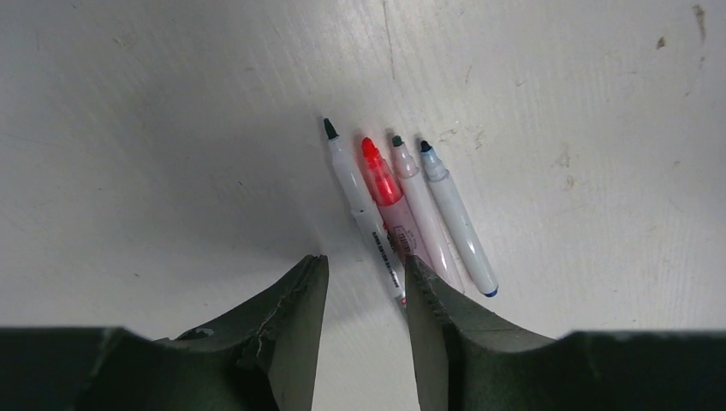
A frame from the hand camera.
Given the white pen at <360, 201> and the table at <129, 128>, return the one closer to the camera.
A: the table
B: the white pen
A
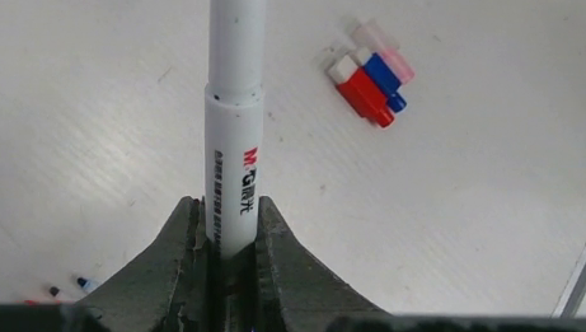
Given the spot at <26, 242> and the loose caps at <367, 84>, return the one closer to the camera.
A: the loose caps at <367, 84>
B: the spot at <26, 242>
B
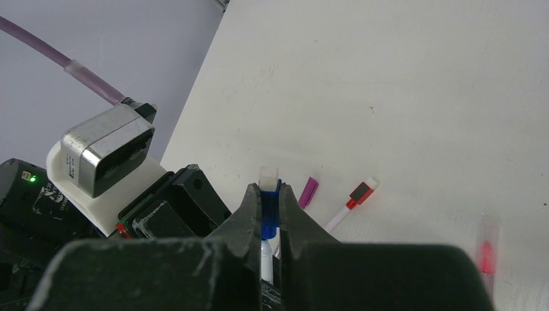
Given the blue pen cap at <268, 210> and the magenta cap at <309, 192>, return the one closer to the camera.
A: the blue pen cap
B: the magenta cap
A
